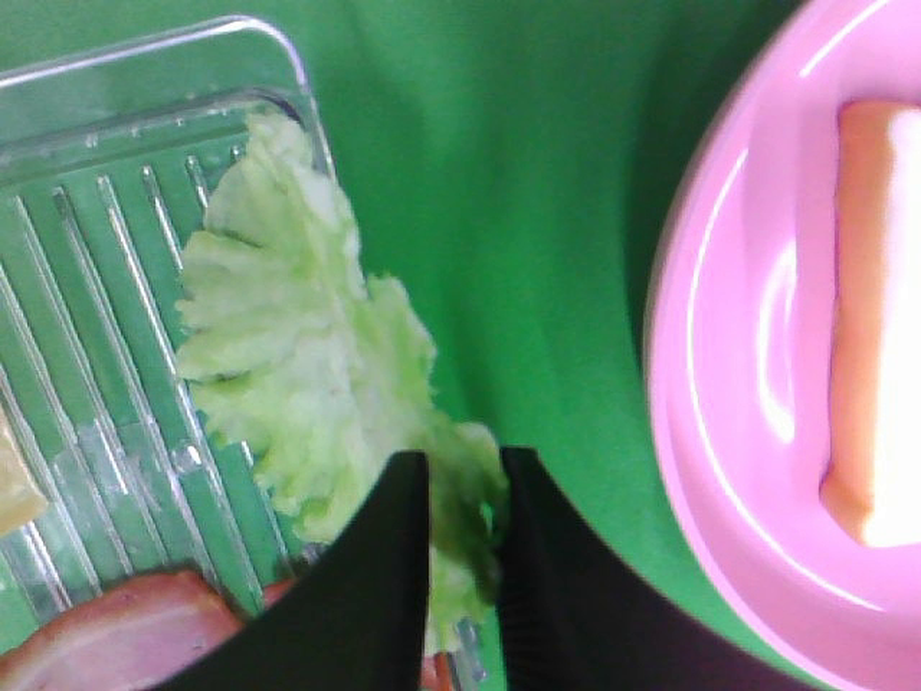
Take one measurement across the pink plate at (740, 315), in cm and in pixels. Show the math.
Real size ≈ 14.3 cm
Opposite edges: (783, 30), (783, 652)
Size in the image = 652 - 30 = 622 px
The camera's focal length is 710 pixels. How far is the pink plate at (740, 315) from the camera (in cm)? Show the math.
Depth = focal length × real size / size in the image = 710 × 14.3 / 622 = 16.3 cm
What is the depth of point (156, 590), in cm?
20.3
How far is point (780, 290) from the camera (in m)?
0.180
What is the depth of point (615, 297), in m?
0.185
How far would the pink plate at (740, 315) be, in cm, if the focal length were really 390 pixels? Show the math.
Depth = focal length × real size / size in the image = 390 × 14.3 / 622 = 9.0 cm
